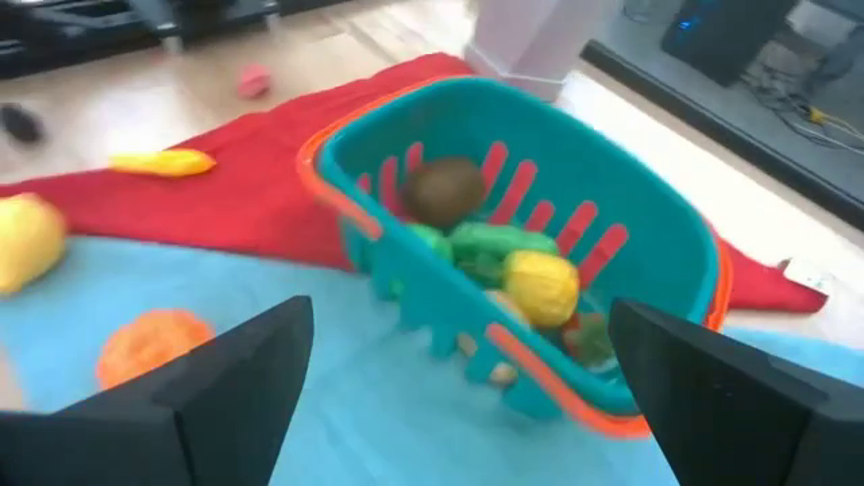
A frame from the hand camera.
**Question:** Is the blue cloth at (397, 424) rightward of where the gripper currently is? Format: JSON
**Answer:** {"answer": false}

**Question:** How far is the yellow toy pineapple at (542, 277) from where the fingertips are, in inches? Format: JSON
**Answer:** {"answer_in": 7.1}

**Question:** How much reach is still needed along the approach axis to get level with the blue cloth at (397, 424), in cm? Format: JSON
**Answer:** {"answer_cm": 10.1}

